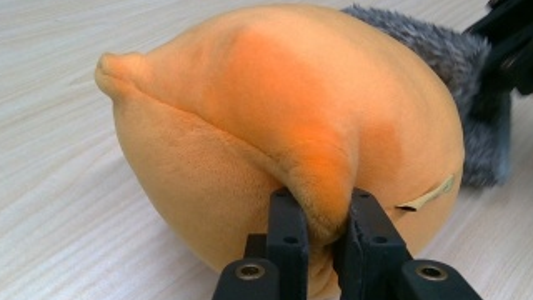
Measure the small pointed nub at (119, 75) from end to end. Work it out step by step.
Physical size ≈ 1.4 cm
Endpoints: (119, 55), (119, 97)
Size in the image = 97 − 55 = 42 px
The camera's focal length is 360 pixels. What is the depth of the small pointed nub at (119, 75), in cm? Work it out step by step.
Distance from the camera = focal length × physical size ÷ size in the image = 360 × 1.4 ÷ 42 = 12.0 cm
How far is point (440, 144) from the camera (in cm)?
12.5
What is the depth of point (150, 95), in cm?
10.9
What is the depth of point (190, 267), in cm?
17.8
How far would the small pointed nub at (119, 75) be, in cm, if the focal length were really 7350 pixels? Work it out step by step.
Distance from the camera = focal length × physical size ÷ size in the image = 7350 × 1.4 ÷ 42 = 245.0 cm
